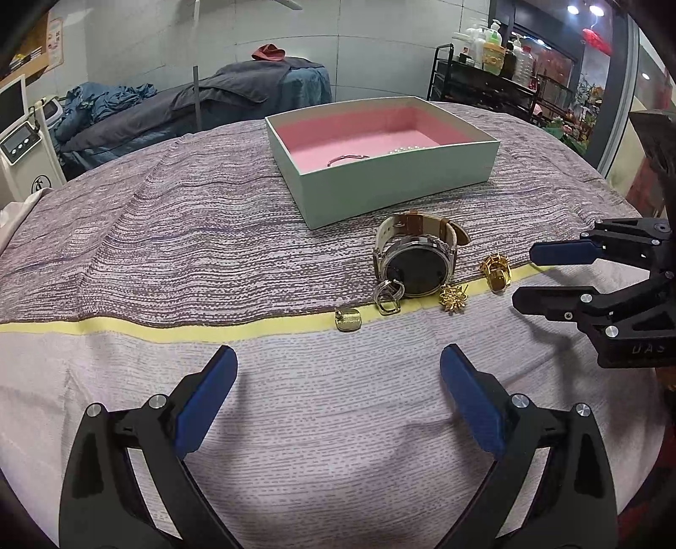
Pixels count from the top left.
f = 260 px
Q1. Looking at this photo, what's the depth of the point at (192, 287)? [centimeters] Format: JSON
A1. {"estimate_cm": 15.1}

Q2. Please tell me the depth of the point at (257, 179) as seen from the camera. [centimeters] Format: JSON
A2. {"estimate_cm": 23.9}

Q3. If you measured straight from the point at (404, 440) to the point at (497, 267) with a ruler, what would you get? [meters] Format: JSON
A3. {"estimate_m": 0.125}

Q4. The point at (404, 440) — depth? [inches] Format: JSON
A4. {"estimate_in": 3.6}

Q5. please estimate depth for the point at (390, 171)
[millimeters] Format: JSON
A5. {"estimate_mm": 177}

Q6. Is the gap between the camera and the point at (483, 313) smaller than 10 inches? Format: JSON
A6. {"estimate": true}

